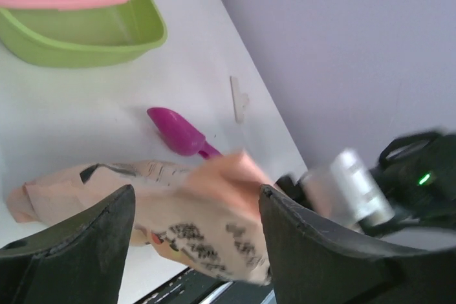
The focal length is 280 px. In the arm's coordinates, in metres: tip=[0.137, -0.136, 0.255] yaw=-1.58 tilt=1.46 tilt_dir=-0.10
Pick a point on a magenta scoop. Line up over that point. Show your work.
Magenta scoop: at (183, 137)
Where the gripper would land: (57, 260)
Error right in the picture ~ 0.136 m
Error up in the picture ~ 0.206 m
Picture right, in the arm's axes = (cos(yaw), sin(yaw)) = (cos(-1.58), sin(-1.58)) = (-0.009, -1.000)
Picture up, in the arm's axes = (-sin(yaw), cos(yaw)) = (1.000, -0.009)
Move = error right * picture right + error up * picture up = 0.136 * (-0.009, -1.000) + 0.206 * (1.000, -0.009) = (0.205, -0.138) m
New position = tip + move = (0.137, -0.136) + (0.205, -0.138) = (0.342, -0.274) m
Distance to move = sqrt(0.205**2 + (-0.138)**2) = 0.247 m
Lined up before the move (within 0.02 m)? 0.247 >= 0.02, so no
